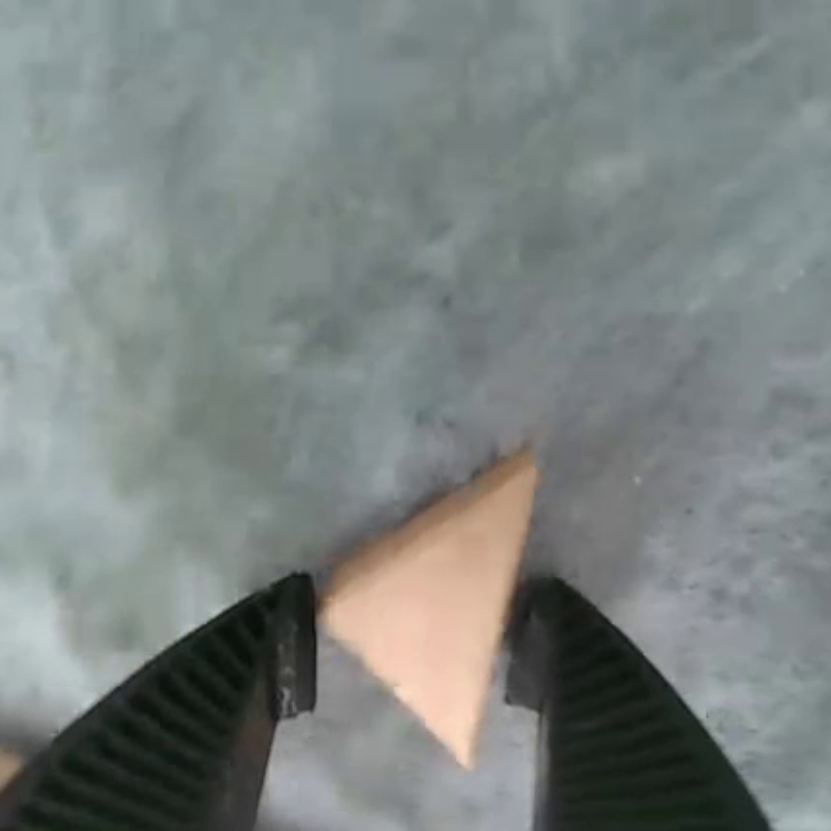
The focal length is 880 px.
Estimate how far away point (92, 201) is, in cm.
10.5
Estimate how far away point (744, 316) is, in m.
0.104
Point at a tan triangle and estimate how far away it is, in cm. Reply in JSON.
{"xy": [439, 574], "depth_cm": 11.2}
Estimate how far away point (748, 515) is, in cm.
11.3
